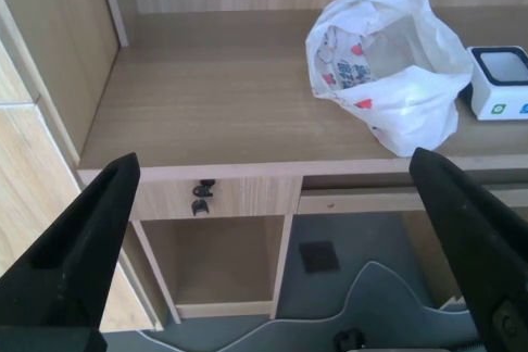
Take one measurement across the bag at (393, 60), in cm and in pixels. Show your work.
Physical span ~ 25.4 cm
Edge pixels: (324, 10), (456, 106)
Span in pixels = sqrt((456 - 324)**2 + (106 - 10)**2) = 163 px
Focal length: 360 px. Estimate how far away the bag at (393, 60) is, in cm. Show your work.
Depth = focal length * physical span / span in pixels = 360 * 25.4 / 163 = 56.1 cm
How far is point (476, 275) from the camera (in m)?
0.09
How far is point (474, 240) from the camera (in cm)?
9.4
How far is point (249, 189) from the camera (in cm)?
52.9
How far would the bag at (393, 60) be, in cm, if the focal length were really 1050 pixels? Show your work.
Depth = focal length * physical span / span in pixels = 1050 * 25.4 / 163 = 163.6 cm
